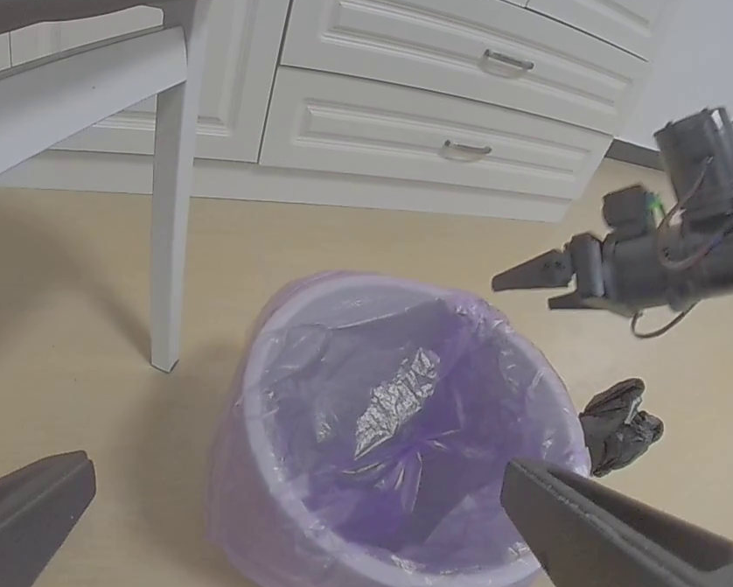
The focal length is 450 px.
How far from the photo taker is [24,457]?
1.206 feet

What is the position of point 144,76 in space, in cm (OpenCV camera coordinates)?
(-13.1, -13.0, 23.1)

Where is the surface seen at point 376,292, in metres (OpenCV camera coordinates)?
(0.008, -0.001, 0.349)

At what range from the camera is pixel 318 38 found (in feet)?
2.002

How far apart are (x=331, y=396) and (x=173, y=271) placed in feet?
0.662

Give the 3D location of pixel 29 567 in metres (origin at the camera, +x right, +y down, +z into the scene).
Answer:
(-0.060, 0.054, 0.064)

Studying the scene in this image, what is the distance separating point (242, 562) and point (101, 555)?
0.187 metres

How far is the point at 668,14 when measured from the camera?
76.8cm

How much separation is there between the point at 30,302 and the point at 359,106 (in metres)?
0.587

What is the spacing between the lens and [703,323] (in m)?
1.017

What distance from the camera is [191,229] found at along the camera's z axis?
0.694m

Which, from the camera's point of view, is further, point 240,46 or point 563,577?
point 240,46

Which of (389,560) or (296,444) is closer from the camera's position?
(389,560)

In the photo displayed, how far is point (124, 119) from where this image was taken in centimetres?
60.7

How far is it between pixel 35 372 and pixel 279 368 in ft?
1.166

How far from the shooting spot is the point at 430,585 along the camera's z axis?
204 millimetres

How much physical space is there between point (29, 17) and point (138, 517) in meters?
0.420

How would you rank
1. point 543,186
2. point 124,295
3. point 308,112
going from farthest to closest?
point 543,186, point 308,112, point 124,295

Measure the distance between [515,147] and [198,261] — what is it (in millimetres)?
665

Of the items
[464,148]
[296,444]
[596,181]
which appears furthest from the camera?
[596,181]

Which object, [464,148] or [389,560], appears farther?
[464,148]

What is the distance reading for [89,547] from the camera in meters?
0.338

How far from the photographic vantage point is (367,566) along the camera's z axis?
7.96 inches
